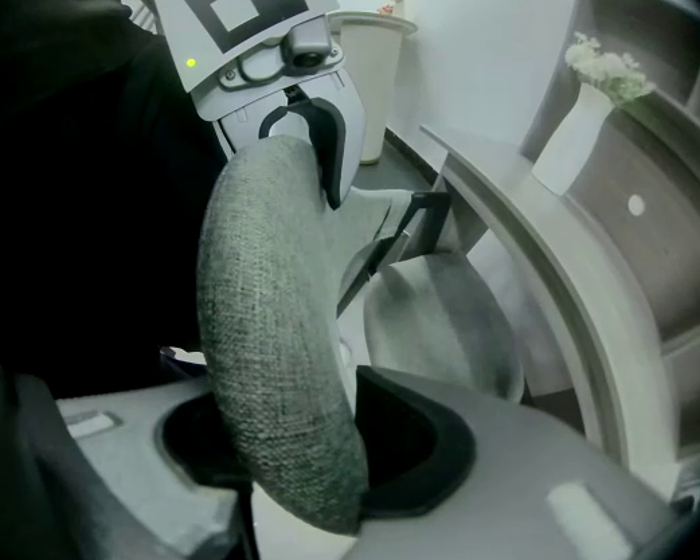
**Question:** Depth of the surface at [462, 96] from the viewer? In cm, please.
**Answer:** 64.9 cm

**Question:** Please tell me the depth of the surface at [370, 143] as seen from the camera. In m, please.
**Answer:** 0.984 m

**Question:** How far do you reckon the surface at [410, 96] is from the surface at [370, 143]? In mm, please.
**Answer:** 447 mm

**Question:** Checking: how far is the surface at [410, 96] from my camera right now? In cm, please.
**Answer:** 94.8 cm

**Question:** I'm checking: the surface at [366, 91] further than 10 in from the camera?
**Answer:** yep

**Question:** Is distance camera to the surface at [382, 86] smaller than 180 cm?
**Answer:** yep

